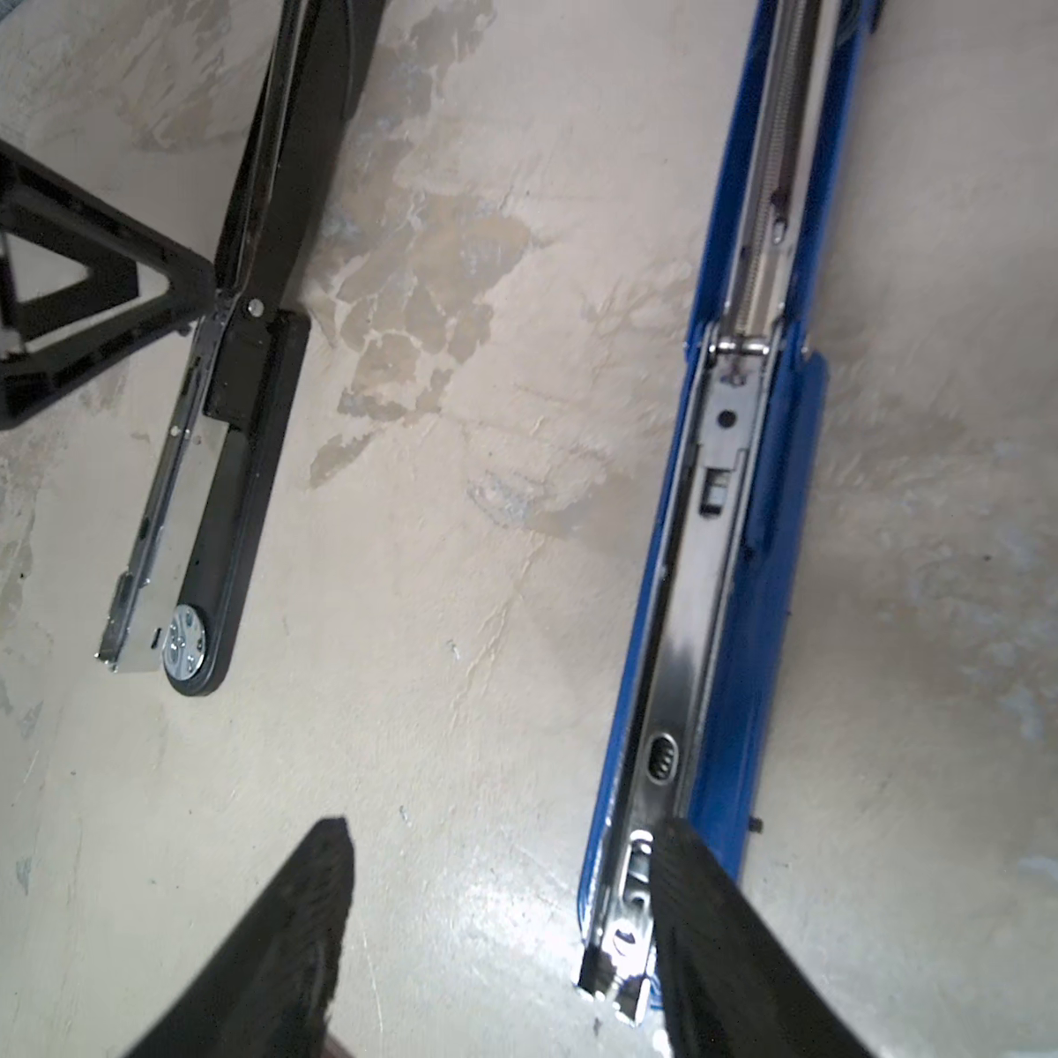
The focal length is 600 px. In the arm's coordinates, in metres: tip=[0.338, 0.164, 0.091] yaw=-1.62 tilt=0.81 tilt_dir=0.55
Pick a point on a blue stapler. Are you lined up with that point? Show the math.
Blue stapler: pixel (708, 595)
Going straight down, the gripper lands at: (603, 791)
Error right in the image: about 0.026 m
Error up in the image: about 0.041 m
Image right, in the arm's axes = (cos(yaw), sin(yaw)) = (cos(-1.62), sin(-1.62)) = (-0.049, -0.999)
Image up, in the arm's axes = (-sin(yaw), cos(yaw)) = (0.999, -0.049)
Move = error right * image right + error up * image up = 0.026 * (-0.049, -0.999) + 0.041 * (0.999, -0.049) = (0.040, -0.028) m
Goal = tip + move = (0.338, 0.164) + (0.040, -0.028) = (0.378, 0.136) m
Length of the move = sqrt(0.040^2 + (-0.028)^2) = 0.049 m
Lined up (within 0.02 m)? 0.049 >= 0.02, so no
